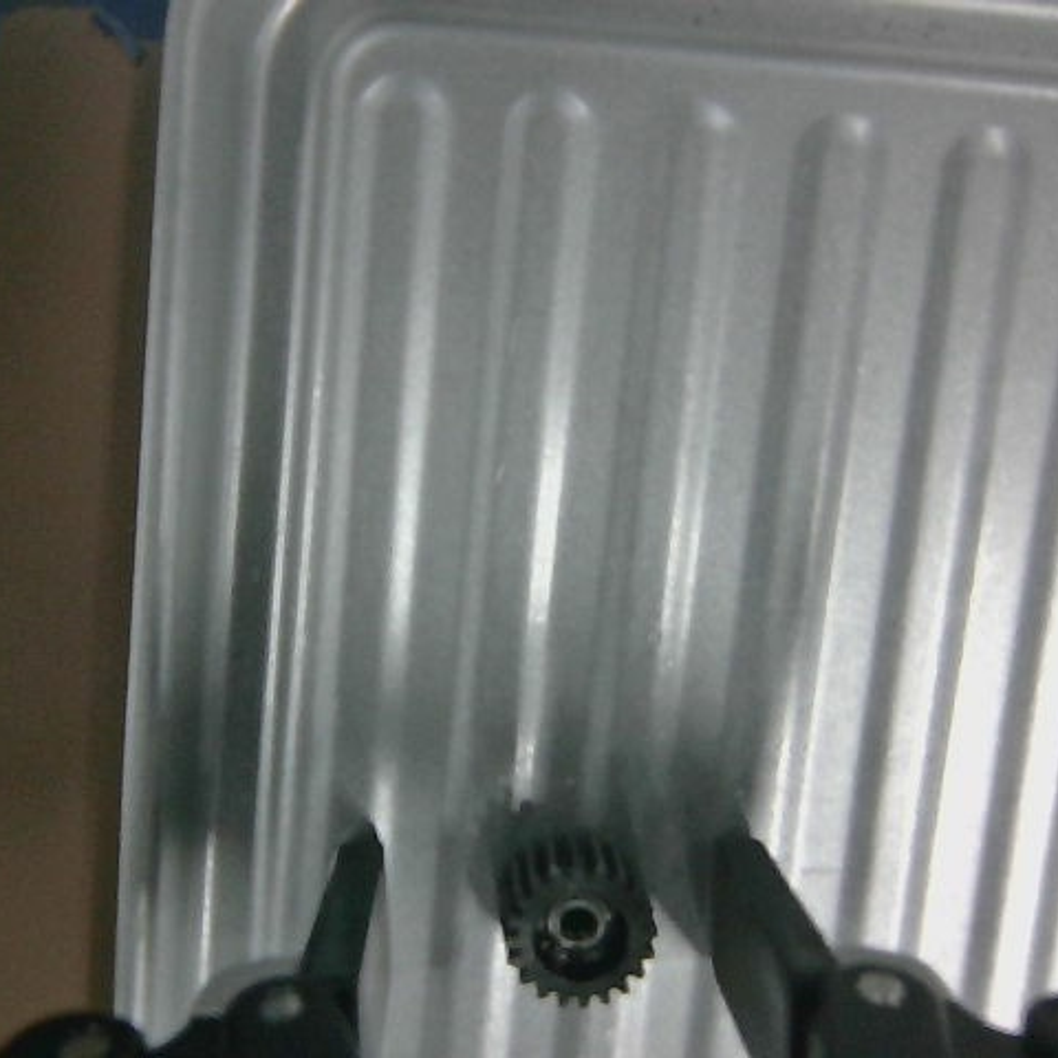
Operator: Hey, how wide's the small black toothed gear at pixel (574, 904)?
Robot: 21 mm
